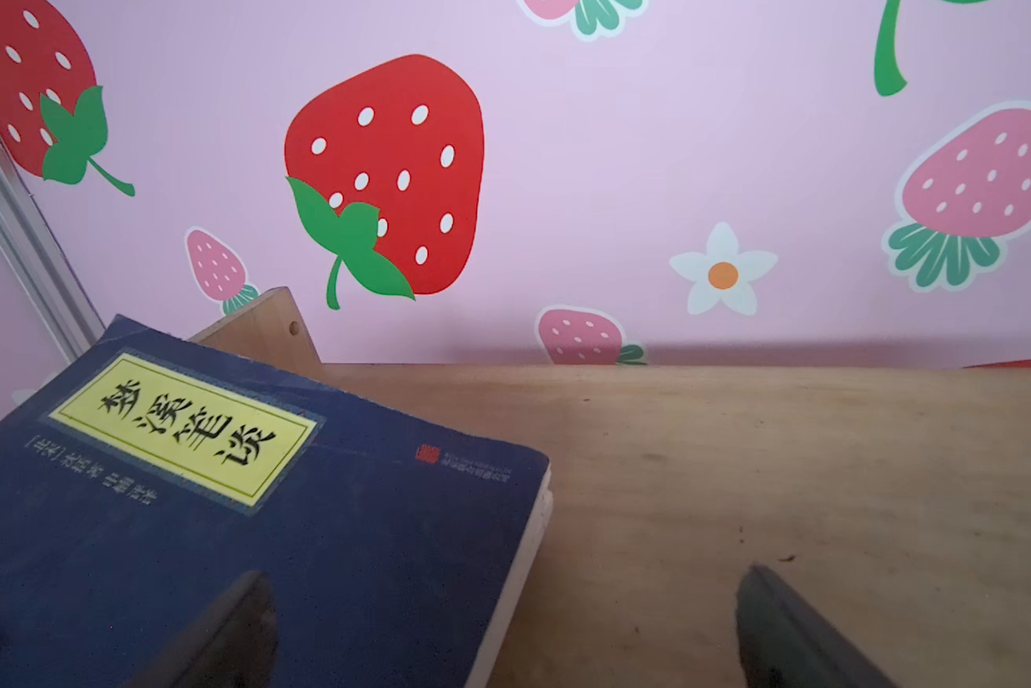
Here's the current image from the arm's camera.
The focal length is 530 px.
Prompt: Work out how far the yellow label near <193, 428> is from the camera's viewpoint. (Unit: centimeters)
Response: 17.3 centimeters.

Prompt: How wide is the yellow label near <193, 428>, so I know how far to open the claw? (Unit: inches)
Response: 1.2 inches

